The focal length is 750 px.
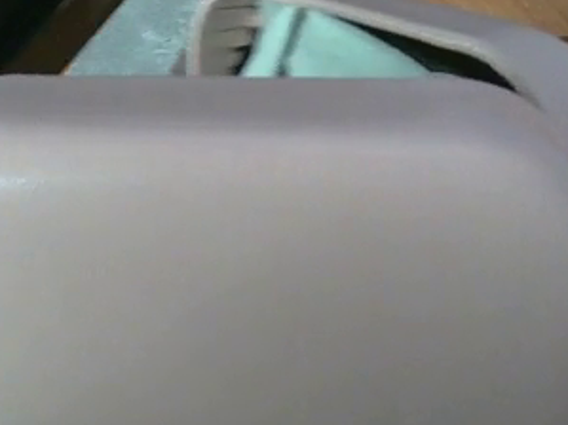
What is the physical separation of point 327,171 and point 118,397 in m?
0.028

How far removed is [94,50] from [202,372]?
34.9cm

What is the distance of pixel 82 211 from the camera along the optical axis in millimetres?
58

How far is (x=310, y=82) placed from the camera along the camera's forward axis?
0.067 m

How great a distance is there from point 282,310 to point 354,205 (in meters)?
0.011

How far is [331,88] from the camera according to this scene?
0.066m

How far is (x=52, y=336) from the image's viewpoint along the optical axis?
6.4 cm

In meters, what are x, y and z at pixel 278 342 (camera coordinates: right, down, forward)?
(-0.001, 0.011, 0.063)

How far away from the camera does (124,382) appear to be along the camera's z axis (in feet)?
0.214

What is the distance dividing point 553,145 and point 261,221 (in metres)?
0.024

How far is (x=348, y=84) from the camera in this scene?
0.218 feet

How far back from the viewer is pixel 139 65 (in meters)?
0.370

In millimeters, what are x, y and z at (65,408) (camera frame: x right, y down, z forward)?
(-20, 18, 67)

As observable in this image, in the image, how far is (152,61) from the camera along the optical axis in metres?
0.368

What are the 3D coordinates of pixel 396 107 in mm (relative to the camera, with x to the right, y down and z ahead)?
(9, -8, 62)

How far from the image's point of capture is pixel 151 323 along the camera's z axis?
0.205 ft
